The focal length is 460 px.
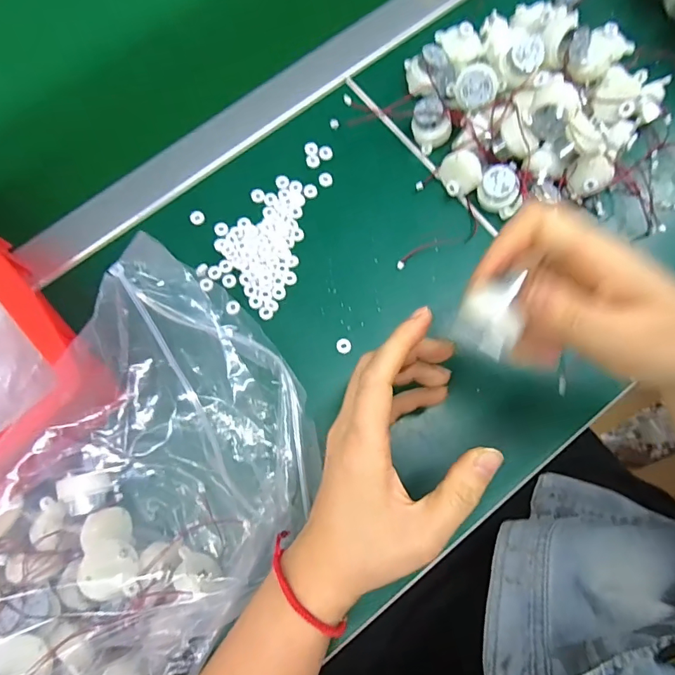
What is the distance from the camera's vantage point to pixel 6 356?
301mm

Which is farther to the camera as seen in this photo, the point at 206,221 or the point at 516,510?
the point at 516,510

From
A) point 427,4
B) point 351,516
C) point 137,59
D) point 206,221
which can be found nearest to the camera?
point 351,516

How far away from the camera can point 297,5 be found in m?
0.705

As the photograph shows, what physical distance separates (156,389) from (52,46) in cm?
62.1

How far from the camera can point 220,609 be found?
0.933ft

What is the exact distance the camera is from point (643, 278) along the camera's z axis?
8.31 inches

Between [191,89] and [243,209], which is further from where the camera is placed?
[191,89]

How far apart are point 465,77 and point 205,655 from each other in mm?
429

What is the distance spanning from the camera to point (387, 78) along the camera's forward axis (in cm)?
40.6

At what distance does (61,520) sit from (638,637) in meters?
0.366

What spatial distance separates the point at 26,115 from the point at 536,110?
2.132 ft

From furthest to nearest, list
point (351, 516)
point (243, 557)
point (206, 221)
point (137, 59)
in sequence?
point (137, 59), point (206, 221), point (243, 557), point (351, 516)

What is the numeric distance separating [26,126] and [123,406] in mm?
607

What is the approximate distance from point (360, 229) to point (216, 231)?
117 millimetres

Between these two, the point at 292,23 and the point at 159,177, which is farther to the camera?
the point at 292,23

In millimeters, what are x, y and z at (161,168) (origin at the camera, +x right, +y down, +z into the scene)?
(-147, -141, 388)

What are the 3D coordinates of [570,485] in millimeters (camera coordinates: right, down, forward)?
(233, 148, 451)

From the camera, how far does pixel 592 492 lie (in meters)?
0.442

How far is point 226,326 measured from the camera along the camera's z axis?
0.919ft

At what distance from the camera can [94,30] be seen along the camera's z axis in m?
0.627

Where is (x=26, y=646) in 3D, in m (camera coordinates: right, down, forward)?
(-0.167, 0.166, 0.245)

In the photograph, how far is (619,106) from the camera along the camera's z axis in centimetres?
35.1
